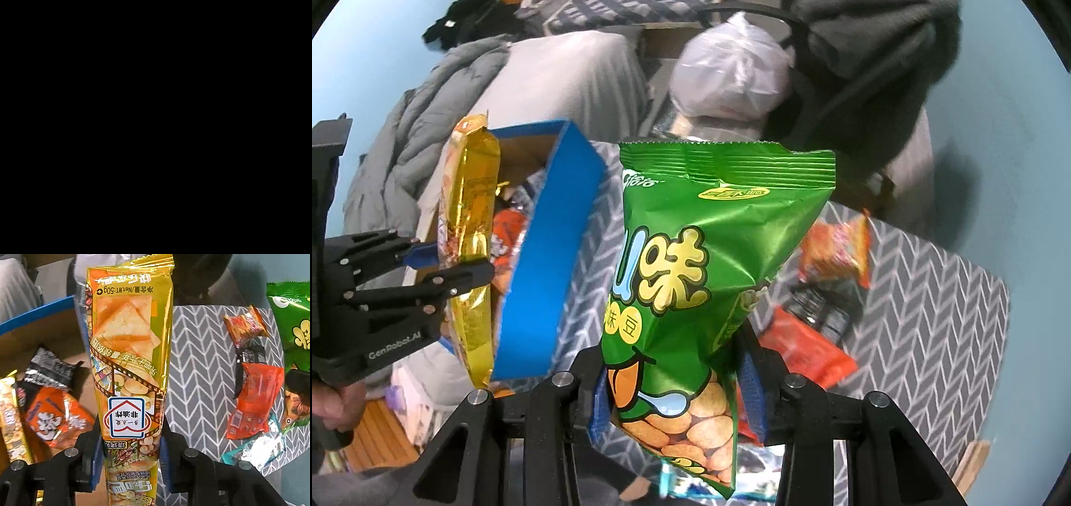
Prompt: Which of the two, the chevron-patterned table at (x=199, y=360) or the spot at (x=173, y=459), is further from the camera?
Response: The chevron-patterned table at (x=199, y=360).

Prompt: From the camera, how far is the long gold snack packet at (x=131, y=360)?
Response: 0.08 meters.

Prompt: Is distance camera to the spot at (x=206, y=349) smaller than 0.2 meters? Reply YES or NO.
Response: NO.

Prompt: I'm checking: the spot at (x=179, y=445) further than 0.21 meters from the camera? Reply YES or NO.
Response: NO.

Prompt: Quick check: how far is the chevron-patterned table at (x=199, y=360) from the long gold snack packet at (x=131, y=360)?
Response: 0.28 meters.

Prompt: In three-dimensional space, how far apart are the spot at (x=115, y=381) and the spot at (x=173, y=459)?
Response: 0.05 meters.

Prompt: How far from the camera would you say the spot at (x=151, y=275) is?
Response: 0.07 meters.

